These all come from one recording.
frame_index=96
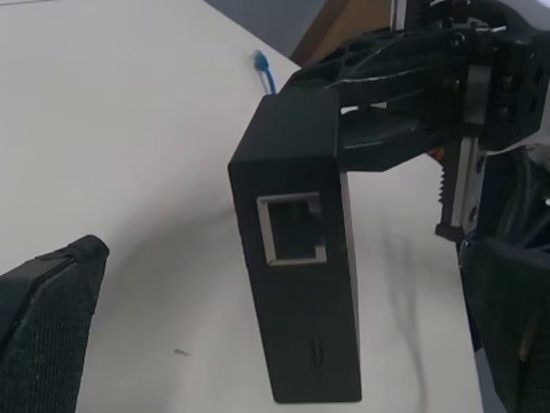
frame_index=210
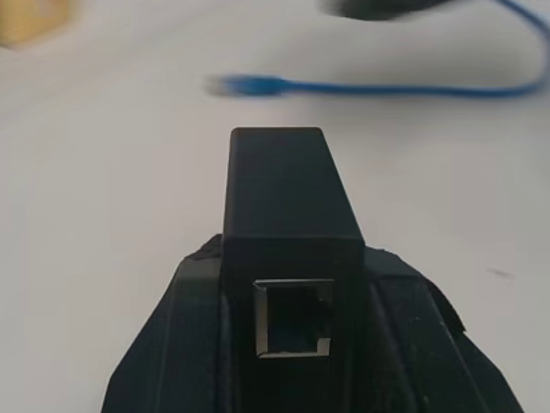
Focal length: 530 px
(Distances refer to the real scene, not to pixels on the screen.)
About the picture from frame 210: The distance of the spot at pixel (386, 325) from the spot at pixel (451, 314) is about 1cm.
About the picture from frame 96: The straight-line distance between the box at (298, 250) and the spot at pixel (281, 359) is 3cm.
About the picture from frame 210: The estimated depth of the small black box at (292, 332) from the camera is 8cm.
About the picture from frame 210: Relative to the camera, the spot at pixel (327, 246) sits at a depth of 7cm.
